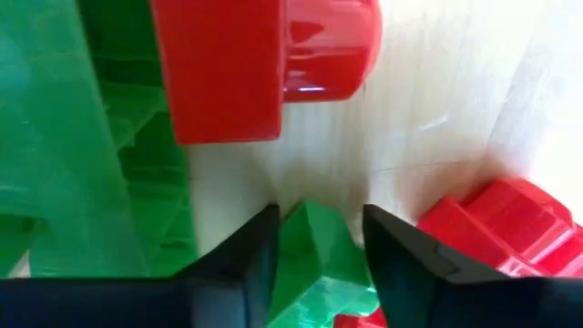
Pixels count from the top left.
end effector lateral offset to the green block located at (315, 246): left: 0.4 centimeters
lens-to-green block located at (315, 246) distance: 8.8 centimeters
